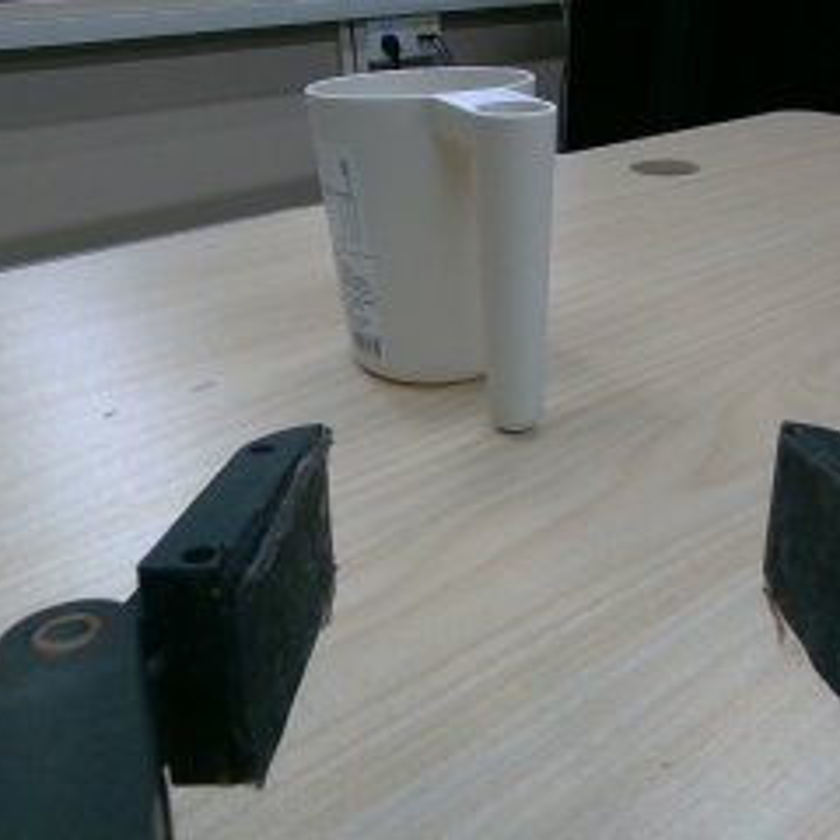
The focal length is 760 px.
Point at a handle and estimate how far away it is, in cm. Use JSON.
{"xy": [498, 120], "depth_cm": 18.7}
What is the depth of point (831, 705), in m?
0.151
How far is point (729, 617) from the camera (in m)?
0.172
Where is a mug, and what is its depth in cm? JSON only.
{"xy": [435, 138], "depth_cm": 22.0}
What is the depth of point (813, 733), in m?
0.146
